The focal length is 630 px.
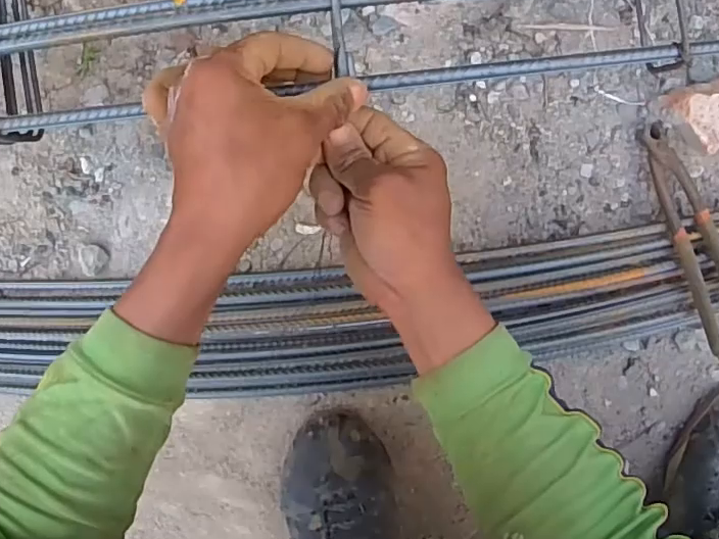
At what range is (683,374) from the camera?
0.583m

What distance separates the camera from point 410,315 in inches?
14.73

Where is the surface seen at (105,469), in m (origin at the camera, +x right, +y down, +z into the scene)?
(-0.121, 0.107, 0.286)

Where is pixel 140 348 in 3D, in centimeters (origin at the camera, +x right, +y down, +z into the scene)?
(-10.4, 4.2, 29.1)

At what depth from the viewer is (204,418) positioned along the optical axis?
575 mm

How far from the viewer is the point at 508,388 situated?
369mm

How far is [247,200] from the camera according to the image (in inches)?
11.59

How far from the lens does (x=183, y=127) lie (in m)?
0.289

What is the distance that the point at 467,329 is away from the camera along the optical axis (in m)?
0.371

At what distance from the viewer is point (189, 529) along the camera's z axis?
1.901 ft

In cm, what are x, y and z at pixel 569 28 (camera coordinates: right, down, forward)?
(20.5, -21.9, 54.4)

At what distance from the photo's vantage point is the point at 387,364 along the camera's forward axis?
1.789ft
